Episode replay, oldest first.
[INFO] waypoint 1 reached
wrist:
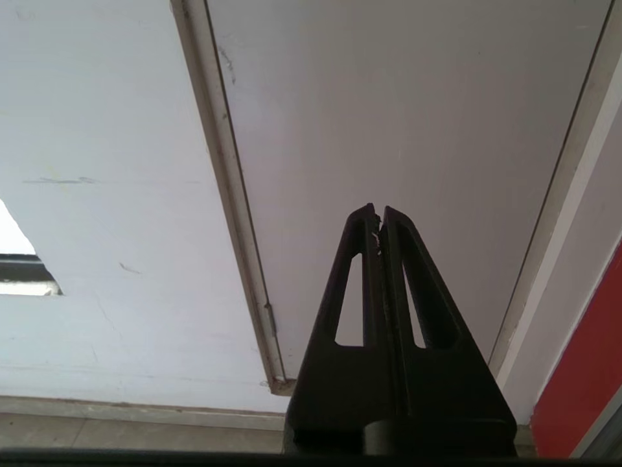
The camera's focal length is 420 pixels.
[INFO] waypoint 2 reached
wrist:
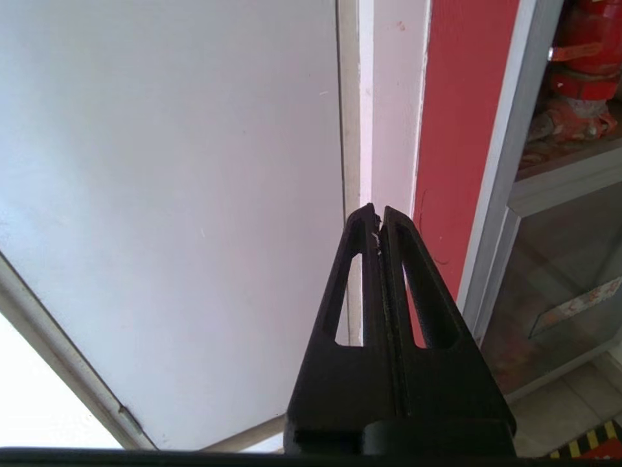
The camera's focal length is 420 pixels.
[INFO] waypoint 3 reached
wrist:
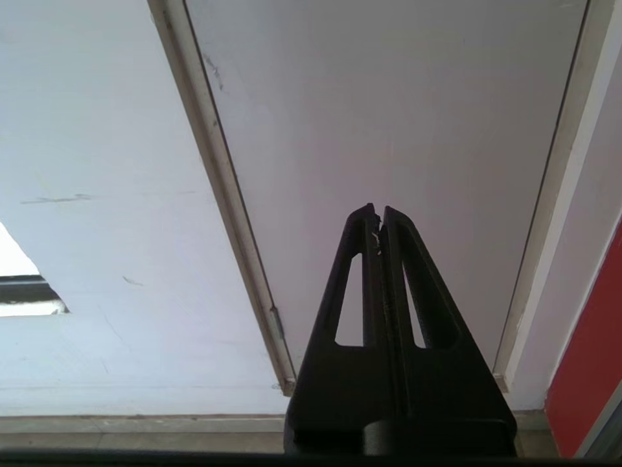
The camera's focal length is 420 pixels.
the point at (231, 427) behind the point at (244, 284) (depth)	37.0 cm.
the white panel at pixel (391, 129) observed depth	63.2 cm.
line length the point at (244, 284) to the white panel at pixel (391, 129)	41.1 cm.
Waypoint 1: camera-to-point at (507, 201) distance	67.9 cm.
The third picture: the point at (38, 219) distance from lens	76.3 cm.
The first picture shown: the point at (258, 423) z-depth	117.9 cm.
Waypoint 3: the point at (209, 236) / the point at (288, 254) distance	15.0 cm.
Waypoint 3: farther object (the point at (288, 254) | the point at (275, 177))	The point at (288, 254).
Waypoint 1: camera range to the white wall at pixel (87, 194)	74.0 cm.
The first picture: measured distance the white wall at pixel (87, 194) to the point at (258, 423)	77.7 cm.
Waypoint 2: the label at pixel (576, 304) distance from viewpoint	90.7 cm.
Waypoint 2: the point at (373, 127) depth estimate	64.9 cm.
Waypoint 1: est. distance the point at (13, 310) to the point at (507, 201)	107.1 cm.
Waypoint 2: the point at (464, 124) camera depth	56.7 cm.
